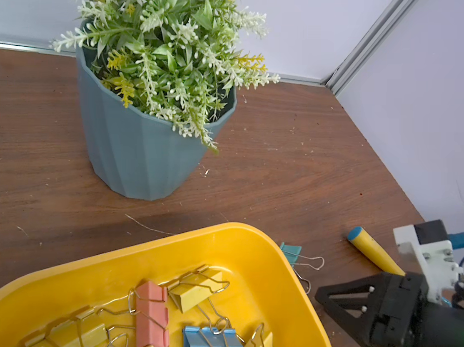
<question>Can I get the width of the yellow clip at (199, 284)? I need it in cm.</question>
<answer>Something like 2.9 centimeters.</answer>
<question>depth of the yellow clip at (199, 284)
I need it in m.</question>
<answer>Approximately 0.271 meters.</answer>
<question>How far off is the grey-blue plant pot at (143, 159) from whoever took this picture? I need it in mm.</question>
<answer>It's about 239 millimeters away.</answer>
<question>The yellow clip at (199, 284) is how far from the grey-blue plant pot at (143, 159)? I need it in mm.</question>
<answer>Straight line: 121 millimeters.</answer>
